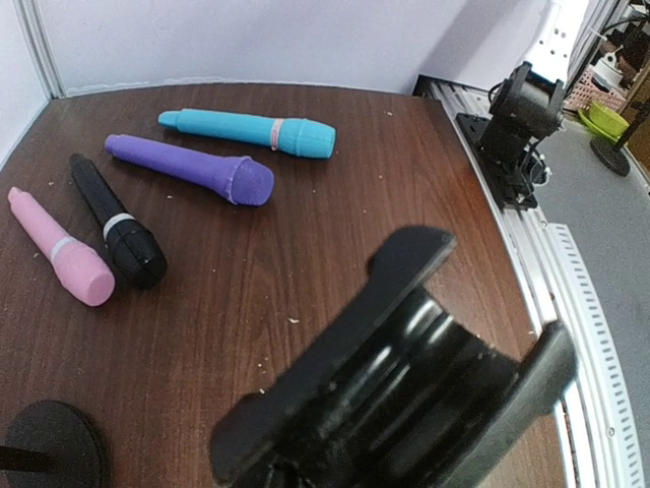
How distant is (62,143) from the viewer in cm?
37.3

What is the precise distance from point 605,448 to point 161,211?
0.543 meters

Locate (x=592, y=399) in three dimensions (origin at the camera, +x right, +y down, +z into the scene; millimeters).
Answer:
(279, 156, 274)

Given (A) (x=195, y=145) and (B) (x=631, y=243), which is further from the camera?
(B) (x=631, y=243)

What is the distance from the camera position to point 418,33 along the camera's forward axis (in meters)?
0.494

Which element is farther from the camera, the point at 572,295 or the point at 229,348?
the point at 572,295

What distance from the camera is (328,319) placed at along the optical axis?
294 mm

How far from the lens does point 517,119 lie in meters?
0.359

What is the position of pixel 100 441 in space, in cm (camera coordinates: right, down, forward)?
(-18.6, 14.8, 20.0)

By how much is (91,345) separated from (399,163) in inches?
15.72

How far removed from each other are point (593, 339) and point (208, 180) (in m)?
0.466

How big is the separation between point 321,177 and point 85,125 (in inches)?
14.75

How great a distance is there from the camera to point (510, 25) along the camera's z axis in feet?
1.552

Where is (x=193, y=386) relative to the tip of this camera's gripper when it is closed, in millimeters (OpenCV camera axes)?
(-114, 53, 153)

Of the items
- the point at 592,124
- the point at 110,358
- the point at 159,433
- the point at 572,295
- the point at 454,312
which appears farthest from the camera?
the point at 592,124

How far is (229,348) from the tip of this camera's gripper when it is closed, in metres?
0.198

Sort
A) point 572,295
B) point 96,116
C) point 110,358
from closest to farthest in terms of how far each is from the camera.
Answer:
point 110,358, point 572,295, point 96,116

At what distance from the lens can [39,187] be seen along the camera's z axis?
0.327m

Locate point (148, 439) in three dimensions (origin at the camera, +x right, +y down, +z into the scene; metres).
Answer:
(-0.145, 0.145, 0.215)

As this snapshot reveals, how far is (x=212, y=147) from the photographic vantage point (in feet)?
1.292

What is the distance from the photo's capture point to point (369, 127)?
455 millimetres

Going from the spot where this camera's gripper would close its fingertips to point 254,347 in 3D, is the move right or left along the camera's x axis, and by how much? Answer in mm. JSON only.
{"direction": "left", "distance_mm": 67}

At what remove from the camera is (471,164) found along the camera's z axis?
44.7cm

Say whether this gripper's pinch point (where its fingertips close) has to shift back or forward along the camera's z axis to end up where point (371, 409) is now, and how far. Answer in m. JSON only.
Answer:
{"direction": "back", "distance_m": 0.026}

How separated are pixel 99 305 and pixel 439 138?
1.564 feet

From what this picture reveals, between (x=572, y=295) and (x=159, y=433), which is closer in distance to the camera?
(x=159, y=433)
